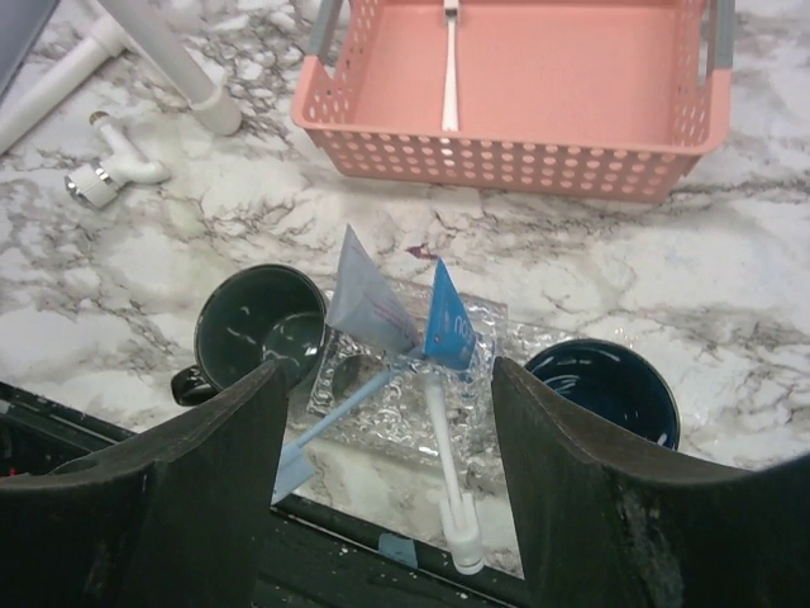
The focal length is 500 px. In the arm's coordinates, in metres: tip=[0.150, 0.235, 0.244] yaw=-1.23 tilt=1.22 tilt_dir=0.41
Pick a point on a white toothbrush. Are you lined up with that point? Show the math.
White toothbrush: at (446, 462)
Where the gripper would land if lowered vertically: (448, 423)
Offset right in the image ~ 0.001 m
Offset up in the image ~ -0.022 m
Image right, in the arm's axes = (cos(yaw), sin(yaw)) = (cos(-1.23), sin(-1.23)) = (0.334, -0.942)
Image up, in the arm's axes = (-sin(yaw), cos(yaw)) = (0.942, 0.334)
Move = offset right * image right + offset up * image up = 0.001 * (0.334, -0.942) + (-0.022) * (0.942, 0.334) = (-0.020, -0.008) m
New position = tip + move = (0.150, 0.235) + (-0.020, -0.008) = (0.130, 0.227) m
Distance to move = sqrt((-0.020)**2 + (-0.008)**2) = 0.022 m
Lined up (within 0.02 m)? 0.022 >= 0.02, so no
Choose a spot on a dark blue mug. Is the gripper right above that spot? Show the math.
Dark blue mug: at (601, 386)
Where the gripper would land if lowered vertically: (448, 423)
Offset right in the image ~ 0.095 m
Offset up in the image ~ 0.027 m
Image right, in the arm's axes = (cos(yaw), sin(yaw)) = (cos(-1.23), sin(-1.23)) = (0.334, -0.942)
Image up, in the arm's axes = (-sin(yaw), cos(yaw)) = (0.942, 0.334)
Move = offset right * image right + offset up * image up = 0.095 * (0.334, -0.942) + 0.027 * (0.942, 0.334) = (0.057, -0.080) m
New position = tip + move = (0.150, 0.235) + (0.057, -0.080) = (0.207, 0.155) m
Distance to move = sqrt(0.057**2 + (-0.080)**2) = 0.098 m
Lined up (within 0.02 m)? 0.098 >= 0.02, so no
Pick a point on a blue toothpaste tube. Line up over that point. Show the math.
Blue toothpaste tube: at (448, 322)
Where the gripper would land if lowered vertically: (448, 423)
Offset right in the image ~ 0.008 m
Offset up in the image ~ 0.044 m
Image right, in the arm's axes = (cos(yaw), sin(yaw)) = (cos(-1.23), sin(-1.23)) = (0.334, -0.942)
Image up, in the arm's axes = (-sin(yaw), cos(yaw)) = (0.942, 0.334)
Move = offset right * image right + offset up * image up = 0.008 * (0.334, -0.942) + 0.044 * (0.942, 0.334) = (0.044, 0.007) m
New position = tip + move = (0.150, 0.235) + (0.044, 0.007) = (0.194, 0.242) m
Distance to move = sqrt(0.044**2 + 0.007**2) = 0.045 m
Lined up before the move (within 0.02 m)? 0.045 >= 0.02, so no
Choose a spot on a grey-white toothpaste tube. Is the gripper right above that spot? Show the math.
Grey-white toothpaste tube: at (366, 304)
Where the gripper would land if lowered vertically: (448, 423)
Offset right in the image ~ -0.033 m
Offset up in the image ~ 0.055 m
Image right, in the arm's axes = (cos(yaw), sin(yaw)) = (cos(-1.23), sin(-1.23)) = (0.334, -0.942)
Image up, in the arm's axes = (-sin(yaw), cos(yaw)) = (0.942, 0.334)
Move = offset right * image right + offset up * image up = -0.033 * (0.334, -0.942) + 0.055 * (0.942, 0.334) = (0.041, 0.049) m
New position = tip + move = (0.150, 0.235) + (0.041, 0.049) = (0.191, 0.284) m
Distance to move = sqrt(0.041**2 + 0.049**2) = 0.064 m
Lined up (within 0.02 m)? 0.064 >= 0.02, so no
